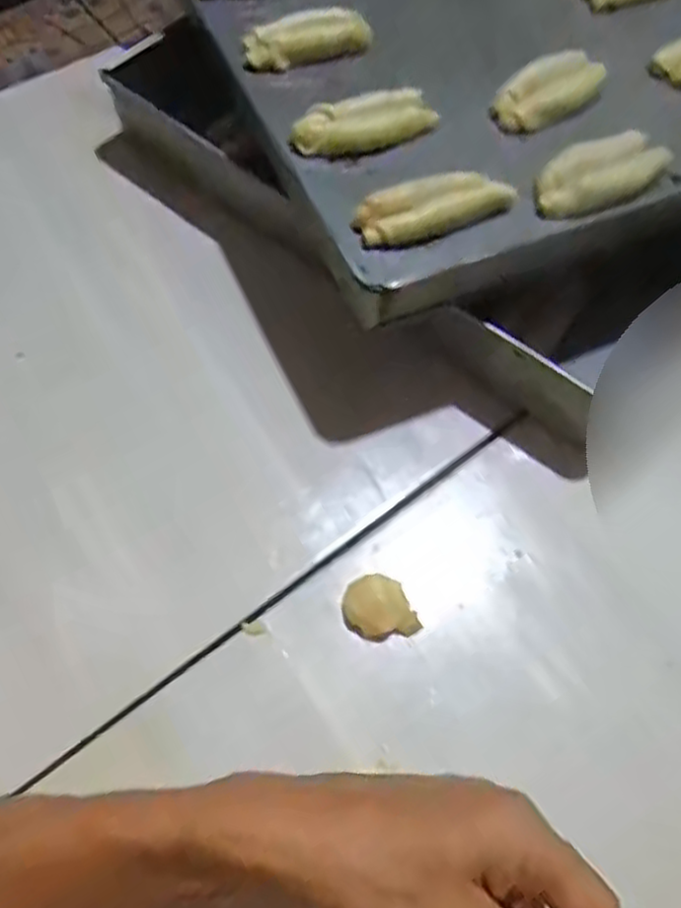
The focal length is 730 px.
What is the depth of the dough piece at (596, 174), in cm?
49.0
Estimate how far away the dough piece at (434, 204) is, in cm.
46.9
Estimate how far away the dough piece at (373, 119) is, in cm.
51.0
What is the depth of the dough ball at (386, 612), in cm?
41.6
